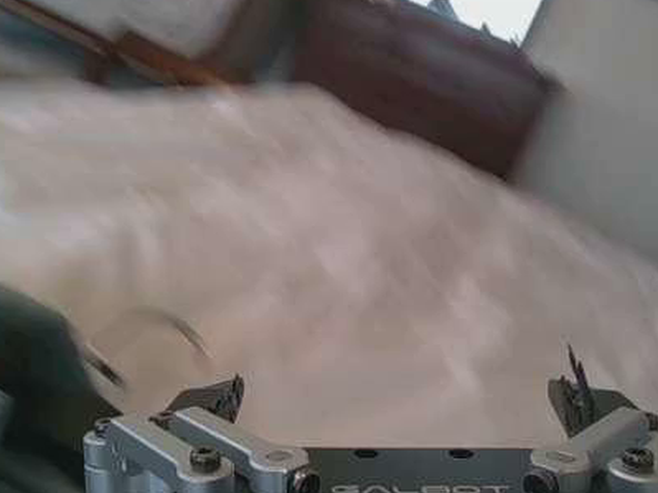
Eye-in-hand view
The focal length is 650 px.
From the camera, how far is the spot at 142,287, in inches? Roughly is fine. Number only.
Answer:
19
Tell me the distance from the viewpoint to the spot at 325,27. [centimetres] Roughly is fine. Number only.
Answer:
289
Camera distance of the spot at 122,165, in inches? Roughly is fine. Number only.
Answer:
27
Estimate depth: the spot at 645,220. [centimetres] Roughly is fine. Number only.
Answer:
311
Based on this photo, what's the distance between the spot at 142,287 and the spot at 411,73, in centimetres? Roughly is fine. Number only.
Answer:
252
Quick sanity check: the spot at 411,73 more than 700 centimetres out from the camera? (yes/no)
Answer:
No
